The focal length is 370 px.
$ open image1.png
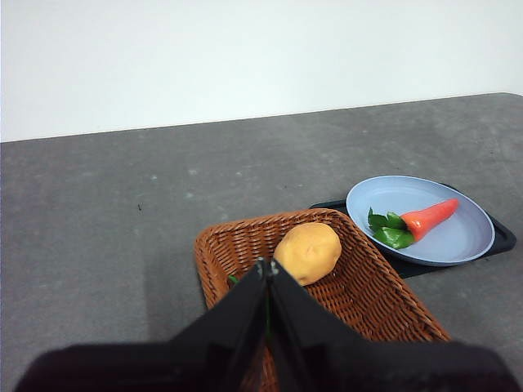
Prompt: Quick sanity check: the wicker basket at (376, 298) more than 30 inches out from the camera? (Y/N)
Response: N

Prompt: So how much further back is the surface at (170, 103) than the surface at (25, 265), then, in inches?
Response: about 11.9 inches

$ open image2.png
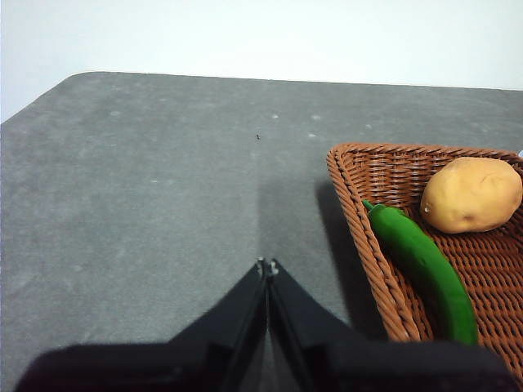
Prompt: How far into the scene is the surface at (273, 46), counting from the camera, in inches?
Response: about 27.5 inches

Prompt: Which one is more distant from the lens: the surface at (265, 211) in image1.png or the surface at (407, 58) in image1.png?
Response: the surface at (407, 58) in image1.png

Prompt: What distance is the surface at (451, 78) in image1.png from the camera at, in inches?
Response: about 38.2 inches

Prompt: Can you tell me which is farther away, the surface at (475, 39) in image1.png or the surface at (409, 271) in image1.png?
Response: the surface at (475, 39) in image1.png

